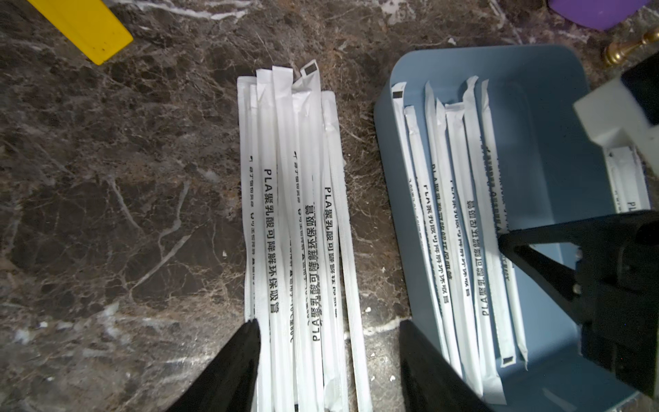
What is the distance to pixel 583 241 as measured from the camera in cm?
12.6

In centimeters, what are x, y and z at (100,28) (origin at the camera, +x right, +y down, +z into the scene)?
(-14.1, -10.1, 14.5)

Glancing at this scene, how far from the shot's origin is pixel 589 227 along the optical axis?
4.83 inches

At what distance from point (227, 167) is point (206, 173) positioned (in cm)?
1.4

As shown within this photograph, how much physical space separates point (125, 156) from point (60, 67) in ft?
0.21

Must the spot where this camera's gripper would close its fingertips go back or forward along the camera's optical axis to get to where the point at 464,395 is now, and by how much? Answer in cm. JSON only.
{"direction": "back", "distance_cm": 3.6}

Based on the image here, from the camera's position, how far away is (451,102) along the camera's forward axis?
0.677 feet

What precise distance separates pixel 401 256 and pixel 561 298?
94 millimetres

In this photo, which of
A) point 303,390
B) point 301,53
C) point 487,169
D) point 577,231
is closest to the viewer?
point 577,231

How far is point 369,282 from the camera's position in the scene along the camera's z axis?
18.2 centimetres

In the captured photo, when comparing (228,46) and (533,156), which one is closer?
(228,46)

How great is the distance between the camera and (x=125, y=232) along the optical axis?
14.8 centimetres

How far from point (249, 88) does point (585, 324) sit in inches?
9.50

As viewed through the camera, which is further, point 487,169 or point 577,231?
point 487,169

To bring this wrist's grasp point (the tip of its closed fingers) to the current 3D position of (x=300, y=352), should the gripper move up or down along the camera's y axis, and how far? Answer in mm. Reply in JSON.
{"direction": "down", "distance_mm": 48}

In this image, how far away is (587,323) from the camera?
0.396 ft

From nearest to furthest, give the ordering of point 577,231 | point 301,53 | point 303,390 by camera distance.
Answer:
point 577,231 → point 303,390 → point 301,53

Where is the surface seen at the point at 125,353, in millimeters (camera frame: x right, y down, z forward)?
(-123, 90, 143)

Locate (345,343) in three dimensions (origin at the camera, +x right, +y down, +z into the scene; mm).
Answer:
(17, 100, 173)

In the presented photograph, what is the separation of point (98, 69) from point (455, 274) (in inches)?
11.54

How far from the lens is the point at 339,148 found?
178mm

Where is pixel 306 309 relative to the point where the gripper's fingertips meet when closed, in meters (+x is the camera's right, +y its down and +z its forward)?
(-0.012, 0.021, 0.066)

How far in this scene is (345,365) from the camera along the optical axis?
16.8 cm

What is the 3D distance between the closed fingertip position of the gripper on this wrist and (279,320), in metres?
0.07

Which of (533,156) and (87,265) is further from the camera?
(533,156)

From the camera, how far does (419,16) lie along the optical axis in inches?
8.30

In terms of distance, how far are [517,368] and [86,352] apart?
12.71 inches
